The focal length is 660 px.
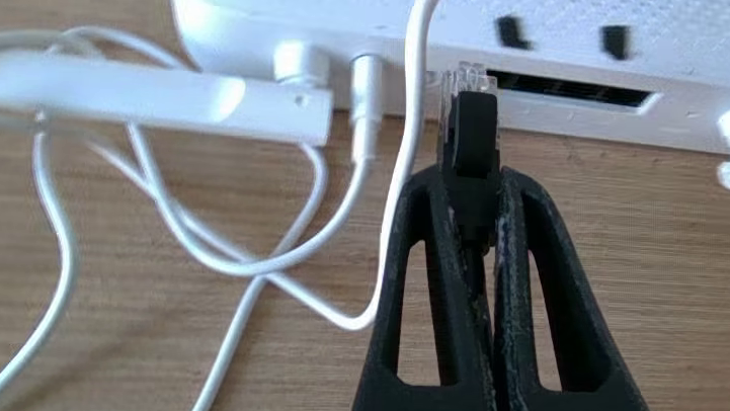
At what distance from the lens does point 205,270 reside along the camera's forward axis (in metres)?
0.161

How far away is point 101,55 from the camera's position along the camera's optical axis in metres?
0.170

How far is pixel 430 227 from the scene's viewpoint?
11.3 centimetres

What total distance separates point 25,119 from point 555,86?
0.444 feet

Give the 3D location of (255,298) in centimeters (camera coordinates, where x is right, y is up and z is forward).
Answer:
(-2.6, -2.2, 15.8)

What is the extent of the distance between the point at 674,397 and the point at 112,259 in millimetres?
142

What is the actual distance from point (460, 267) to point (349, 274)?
0.068 meters

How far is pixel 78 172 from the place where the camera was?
0.168m

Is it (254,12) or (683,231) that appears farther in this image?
(683,231)

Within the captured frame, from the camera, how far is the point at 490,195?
11.3cm

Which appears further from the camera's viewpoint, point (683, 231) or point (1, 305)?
point (683, 231)

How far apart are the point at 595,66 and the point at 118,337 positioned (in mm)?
131

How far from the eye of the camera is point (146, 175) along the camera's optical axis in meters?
0.164

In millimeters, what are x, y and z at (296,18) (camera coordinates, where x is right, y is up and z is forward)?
(-16, 44, 157)

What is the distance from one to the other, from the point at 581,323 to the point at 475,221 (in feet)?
0.093

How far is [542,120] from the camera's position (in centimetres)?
18.4

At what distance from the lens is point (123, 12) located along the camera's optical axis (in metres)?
0.187

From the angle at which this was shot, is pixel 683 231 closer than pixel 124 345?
No

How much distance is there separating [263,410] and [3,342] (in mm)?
58

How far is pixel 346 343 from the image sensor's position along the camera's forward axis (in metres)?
0.159

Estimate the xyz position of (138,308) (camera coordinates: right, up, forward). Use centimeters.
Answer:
(-5.2, -2.4, 15.5)
